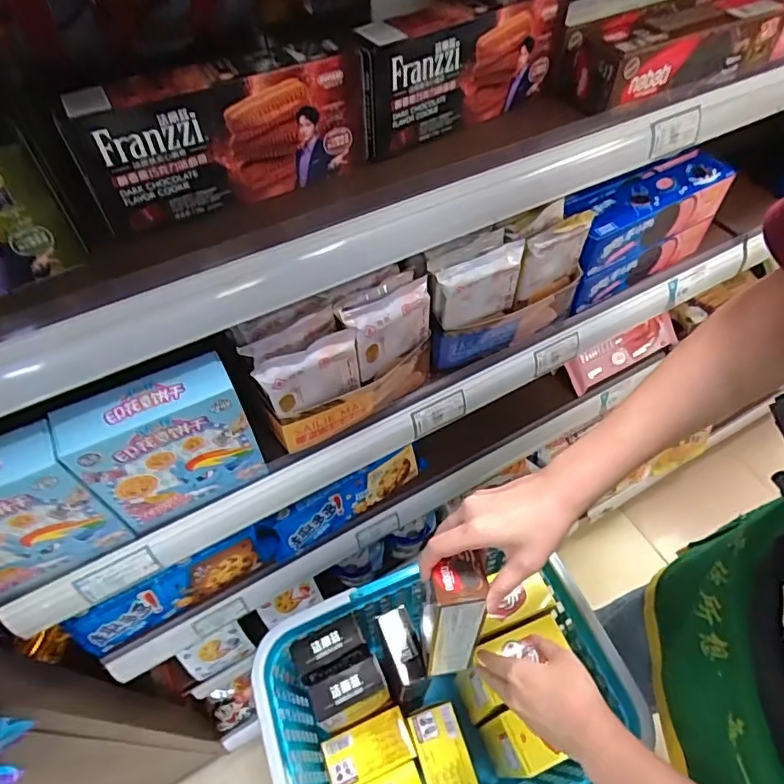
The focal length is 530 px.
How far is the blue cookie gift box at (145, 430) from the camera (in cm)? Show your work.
Edges: (63, 465), (236, 391)
Real span ≈ 15.2 cm
Span in pixels = √((236 - 63)² + (465 - 391)²) = 188 px
Depth = focal length × real span / span in pixels = 530 × 15.2 / 188 = 42.9 cm
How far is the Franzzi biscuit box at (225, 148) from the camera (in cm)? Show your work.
Edges: (77, 166), (354, 98)
Real span ≈ 20.4 cm
Span in pixels = √((354 - 77)² + (166 - 98)²) = 285 px
Depth = focal length × real span / span in pixels = 530 × 20.4 / 285 = 37.9 cm
